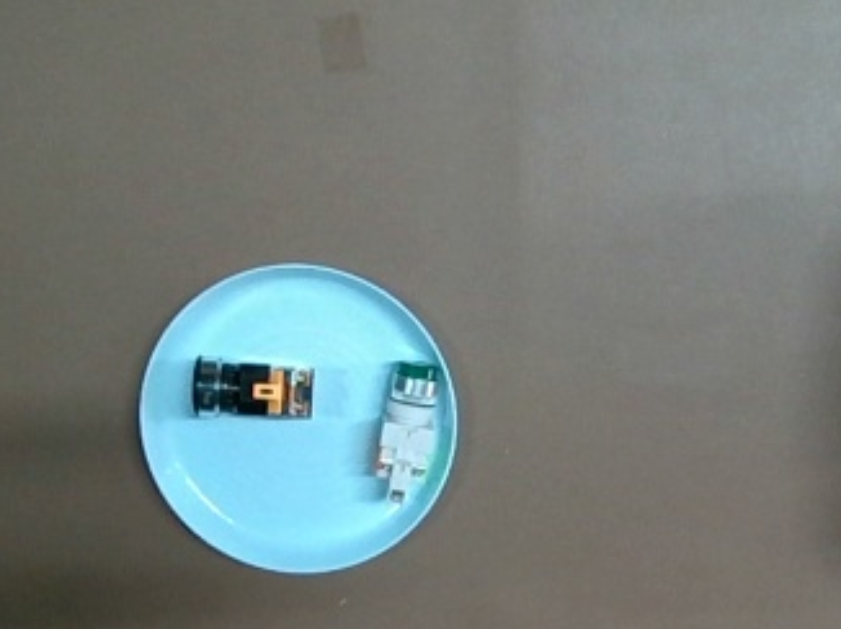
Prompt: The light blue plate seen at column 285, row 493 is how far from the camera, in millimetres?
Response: 607

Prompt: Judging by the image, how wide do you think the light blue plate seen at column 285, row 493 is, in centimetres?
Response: 18.4

